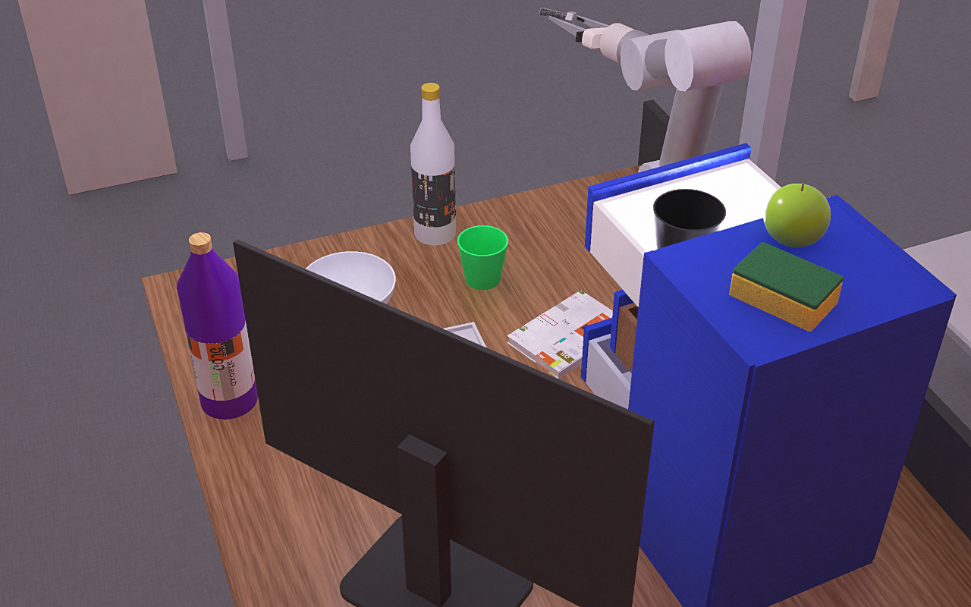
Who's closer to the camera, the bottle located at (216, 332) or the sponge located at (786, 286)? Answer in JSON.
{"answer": "sponge"}
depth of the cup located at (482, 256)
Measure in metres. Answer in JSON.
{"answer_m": 2.08}
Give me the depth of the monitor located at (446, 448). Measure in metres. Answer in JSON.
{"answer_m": 1.47}
